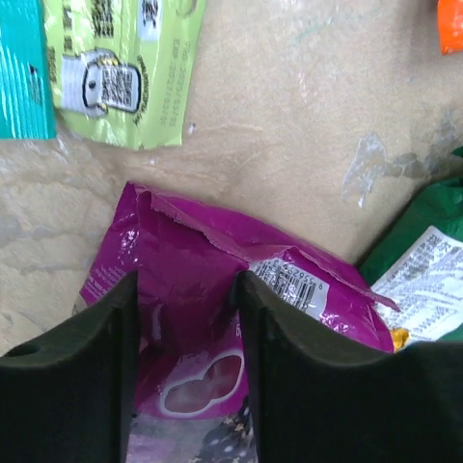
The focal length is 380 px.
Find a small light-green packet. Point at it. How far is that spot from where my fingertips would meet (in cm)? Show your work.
Where the fingertips would meet: pixel (190, 276), depth ≈ 15.0 cm
Small light-green packet: pixel (122, 55), depth ≈ 11.6 cm
Forward = object depth - fingertip depth = 11.6 - 15.0 = -3.4 cm
Right of the fingertips ≈ -2.1 cm
Down from the fingertips ≈ -7.1 cm
Distance = √(forward² + right² + down²) = √((-3.4)² + (-2.1)² + (-7.1)²) = 8.1 cm
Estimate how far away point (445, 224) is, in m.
0.164
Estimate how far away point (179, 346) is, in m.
0.129
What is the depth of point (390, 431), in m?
0.038
